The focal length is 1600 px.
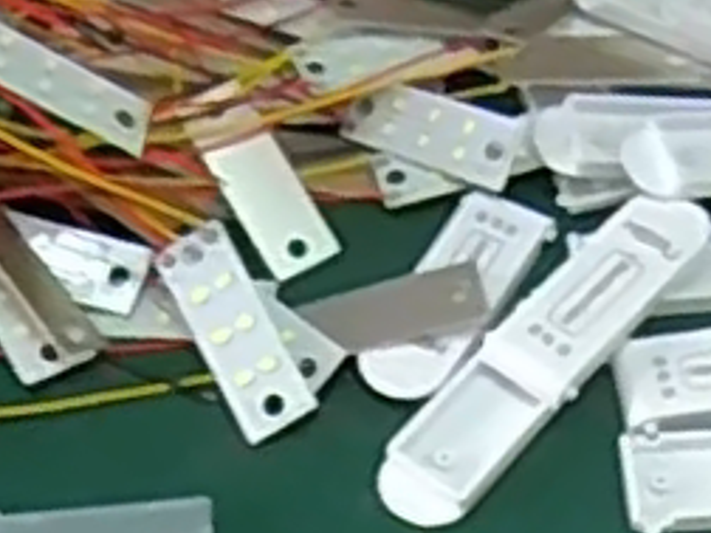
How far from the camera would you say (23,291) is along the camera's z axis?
0.34 m

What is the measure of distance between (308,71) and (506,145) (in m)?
0.05

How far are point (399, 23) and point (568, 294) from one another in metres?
0.09

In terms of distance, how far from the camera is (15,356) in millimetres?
339

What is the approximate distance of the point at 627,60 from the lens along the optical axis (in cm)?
37.1

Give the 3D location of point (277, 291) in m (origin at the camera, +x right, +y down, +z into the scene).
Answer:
(-0.017, 0.006, 0.348)

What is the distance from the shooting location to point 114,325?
0.34 metres

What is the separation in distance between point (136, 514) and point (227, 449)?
23mm

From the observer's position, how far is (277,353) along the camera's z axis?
0.33m

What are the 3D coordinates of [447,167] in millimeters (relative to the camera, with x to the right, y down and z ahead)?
(21, -22, 359)

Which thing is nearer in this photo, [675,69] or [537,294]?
[537,294]

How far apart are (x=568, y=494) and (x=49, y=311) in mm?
116

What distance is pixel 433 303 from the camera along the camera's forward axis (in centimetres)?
33.9

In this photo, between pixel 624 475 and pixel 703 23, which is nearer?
pixel 624 475

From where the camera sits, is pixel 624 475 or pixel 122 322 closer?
pixel 624 475

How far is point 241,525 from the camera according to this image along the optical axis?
1.032ft

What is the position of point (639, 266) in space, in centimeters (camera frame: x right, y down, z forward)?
(5.9, 0.0, 33.3)

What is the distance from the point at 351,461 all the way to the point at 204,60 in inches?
4.19

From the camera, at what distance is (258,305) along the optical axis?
334mm

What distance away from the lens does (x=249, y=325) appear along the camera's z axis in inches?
13.11

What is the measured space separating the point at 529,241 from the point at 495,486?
0.06 meters
